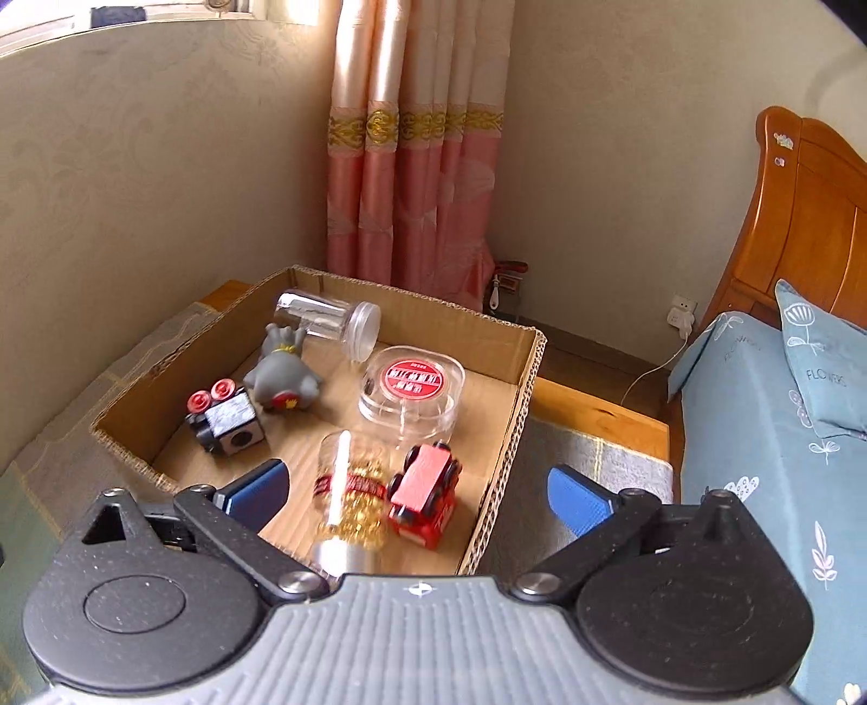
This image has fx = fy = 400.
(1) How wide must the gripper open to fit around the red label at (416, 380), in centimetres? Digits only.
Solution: 4.5
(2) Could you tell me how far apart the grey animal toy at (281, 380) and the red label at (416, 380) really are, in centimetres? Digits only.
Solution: 10.1
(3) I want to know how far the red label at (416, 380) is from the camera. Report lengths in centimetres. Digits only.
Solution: 29.8
